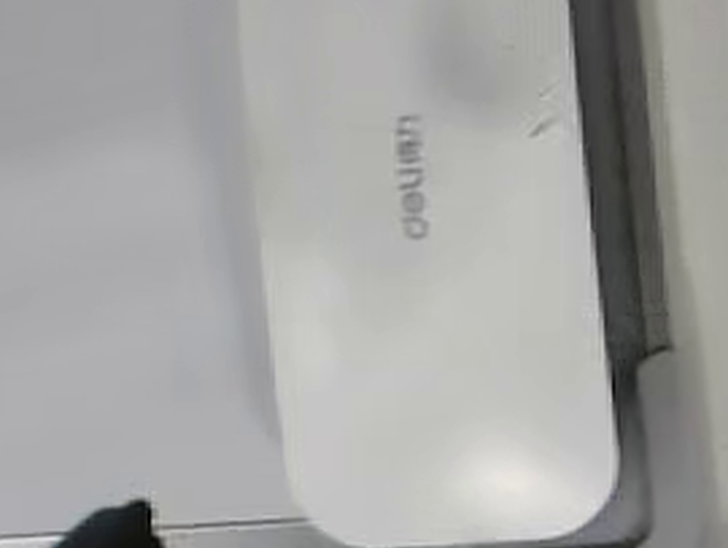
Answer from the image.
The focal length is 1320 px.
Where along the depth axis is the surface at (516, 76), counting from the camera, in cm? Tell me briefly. 22.9 cm.
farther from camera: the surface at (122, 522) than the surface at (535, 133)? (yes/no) no
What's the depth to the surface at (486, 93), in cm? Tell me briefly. That's 23.0 cm.
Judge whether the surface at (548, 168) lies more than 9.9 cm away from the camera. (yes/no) yes
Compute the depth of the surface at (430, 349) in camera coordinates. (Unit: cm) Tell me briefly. Depth: 23.2 cm.
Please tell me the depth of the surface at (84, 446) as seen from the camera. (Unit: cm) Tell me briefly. Maybe 28.2 cm.
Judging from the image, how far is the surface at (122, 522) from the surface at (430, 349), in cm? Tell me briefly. Roughly 12.2 cm in a straight line.
